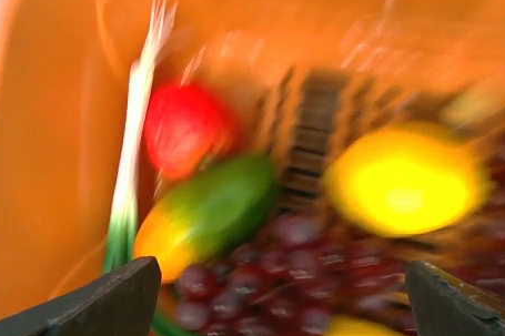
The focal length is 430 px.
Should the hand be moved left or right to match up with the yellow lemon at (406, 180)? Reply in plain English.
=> The yellow lemon at (406, 180) lies to the gripper's right.
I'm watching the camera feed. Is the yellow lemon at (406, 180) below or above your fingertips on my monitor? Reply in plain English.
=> In the image, the yellow lemon at (406, 180) is above the fingertips.
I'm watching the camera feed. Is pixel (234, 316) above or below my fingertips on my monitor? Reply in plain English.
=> In the shot, pixel (234, 316) is below the fingertips.
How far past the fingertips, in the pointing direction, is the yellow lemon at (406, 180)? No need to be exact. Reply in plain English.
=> The forward distance from the fingertips along the approach axis to the yellow lemon at (406, 180) is 9 cm.
